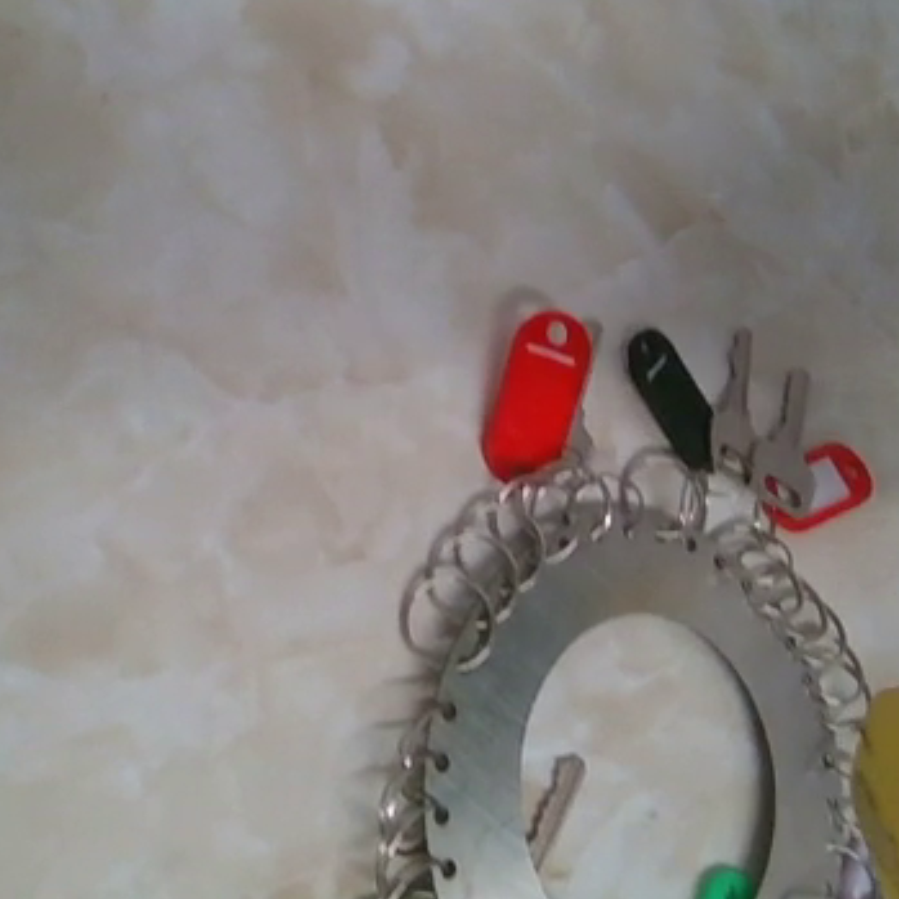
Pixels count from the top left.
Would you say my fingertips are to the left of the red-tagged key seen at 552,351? Yes.
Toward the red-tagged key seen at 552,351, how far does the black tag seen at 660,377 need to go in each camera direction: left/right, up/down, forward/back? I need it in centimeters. Left 3.7 cm; up 0.7 cm; back 2.4 cm.
